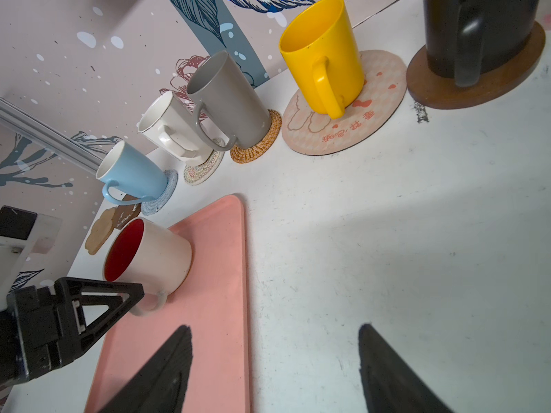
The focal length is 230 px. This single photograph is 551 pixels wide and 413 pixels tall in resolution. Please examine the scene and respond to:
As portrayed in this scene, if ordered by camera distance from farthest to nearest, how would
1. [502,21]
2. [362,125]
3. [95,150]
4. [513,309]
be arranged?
1. [95,150]
2. [362,125]
3. [502,21]
4. [513,309]

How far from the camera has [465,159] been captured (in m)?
0.206

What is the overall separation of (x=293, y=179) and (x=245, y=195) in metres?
0.081

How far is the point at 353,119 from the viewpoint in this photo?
0.294 meters

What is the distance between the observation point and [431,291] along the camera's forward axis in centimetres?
17.9

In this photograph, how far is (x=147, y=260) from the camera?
11.21 inches

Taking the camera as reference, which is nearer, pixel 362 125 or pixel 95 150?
pixel 362 125

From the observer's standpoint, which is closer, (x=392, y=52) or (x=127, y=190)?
(x=392, y=52)

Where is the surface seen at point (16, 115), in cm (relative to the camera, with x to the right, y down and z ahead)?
(-68.8, -22.8, 60.9)

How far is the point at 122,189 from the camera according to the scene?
44.1cm

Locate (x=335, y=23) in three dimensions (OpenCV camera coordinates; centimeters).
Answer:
(6.1, -17.3, 23.2)

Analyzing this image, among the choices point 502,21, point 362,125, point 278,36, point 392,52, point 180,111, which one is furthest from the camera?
point 278,36

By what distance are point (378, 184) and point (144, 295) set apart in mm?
306

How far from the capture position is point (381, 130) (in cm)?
26.8

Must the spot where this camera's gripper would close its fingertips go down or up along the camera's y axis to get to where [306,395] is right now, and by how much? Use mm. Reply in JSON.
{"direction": "down", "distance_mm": 97}

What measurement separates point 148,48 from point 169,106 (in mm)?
230

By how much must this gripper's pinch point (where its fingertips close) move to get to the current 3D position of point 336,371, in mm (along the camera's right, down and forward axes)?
(50, 76, 94)

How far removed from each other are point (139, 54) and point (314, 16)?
411mm

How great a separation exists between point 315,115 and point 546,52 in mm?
227

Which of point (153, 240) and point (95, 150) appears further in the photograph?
point (95, 150)

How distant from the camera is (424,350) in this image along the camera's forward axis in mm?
166

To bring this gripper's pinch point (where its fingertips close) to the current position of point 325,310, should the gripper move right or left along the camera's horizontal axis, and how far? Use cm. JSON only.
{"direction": "right", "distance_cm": 4.8}

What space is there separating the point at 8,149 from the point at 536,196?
39.33 inches

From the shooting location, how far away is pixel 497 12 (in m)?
0.179

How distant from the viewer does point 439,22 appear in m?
0.203

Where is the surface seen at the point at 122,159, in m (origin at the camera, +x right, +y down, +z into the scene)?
(-0.275, -0.079, 0.414)

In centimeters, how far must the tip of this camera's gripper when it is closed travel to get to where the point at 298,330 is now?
14.1
